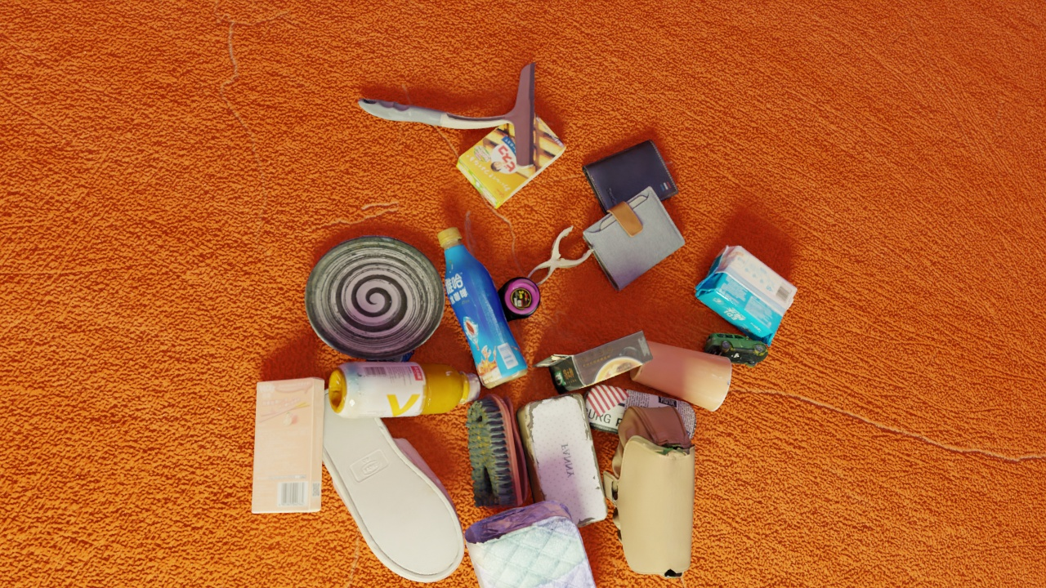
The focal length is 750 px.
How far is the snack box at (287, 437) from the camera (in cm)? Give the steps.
Endpoints: (290, 379), (286, 512)
Real size ≈ 16.0 cm
Size in the image = sqrt((290 - 286)^2 + (512 - 379)^2) = 133 px
Distance from the camera = focal length * real size / size in the image = 750 * 16.0 / 133 = 90.2 cm
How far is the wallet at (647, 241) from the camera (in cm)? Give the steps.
Endpoints: (598, 263), (670, 216)
Real size ≈ 12.4 cm
Size in the image = sqrt((670 - 598)^2 + (263 - 216)^2) = 86 px
Distance from the camera = focal length * real size / size in the image = 750 * 12.4 / 86 = 108.1 cm
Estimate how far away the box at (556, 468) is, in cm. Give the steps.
Endpoints: (550, 397), (579, 526)
Real size ≈ 17.3 cm
Size in the image = sqrt((579 - 550)^2 + (526 - 397)^2) = 132 px
Distance from the camera = focal length * real size / size in the image = 750 * 17.3 / 132 = 98.3 cm
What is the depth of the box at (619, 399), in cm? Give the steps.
Endpoints: (586, 405), (696, 423)
Real size ≈ 15.3 cm
Size in the image = sqrt((696 - 586)^2 + (423 - 405)^2) = 111 px
Distance from the camera = focal length * real size / size in the image = 750 * 15.3 / 111 = 103.4 cm
